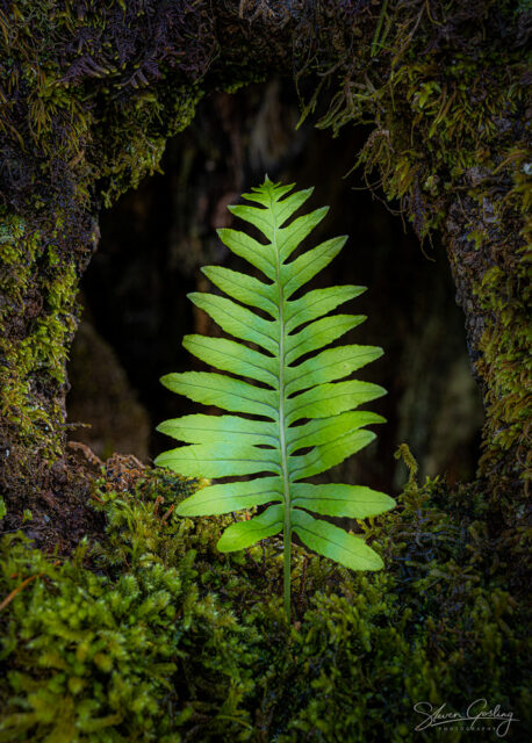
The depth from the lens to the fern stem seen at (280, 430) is 18 centimetres.
